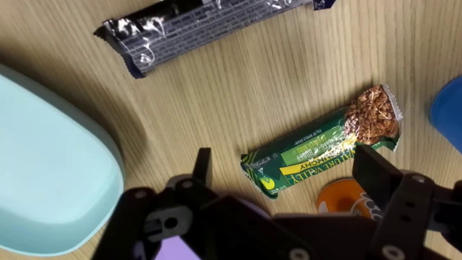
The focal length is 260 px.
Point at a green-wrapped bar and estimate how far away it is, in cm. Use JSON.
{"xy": [319, 146], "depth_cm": 21.4}
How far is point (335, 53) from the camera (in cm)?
20.1
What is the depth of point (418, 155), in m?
0.25
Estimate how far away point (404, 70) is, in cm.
20.7
